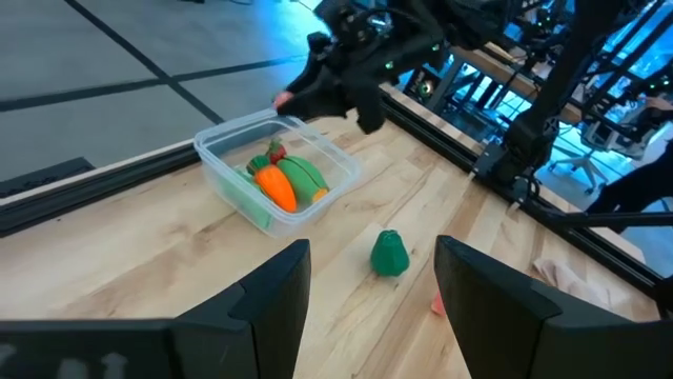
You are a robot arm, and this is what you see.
Looking down from my wrist, is the orange carrot at (276, 188) off to my left?

yep

From the tips of the fingers, how far forward along the approach axis is the orange carrot at (276, 188)?

The orange carrot at (276, 188) is 316 millimetres ahead.

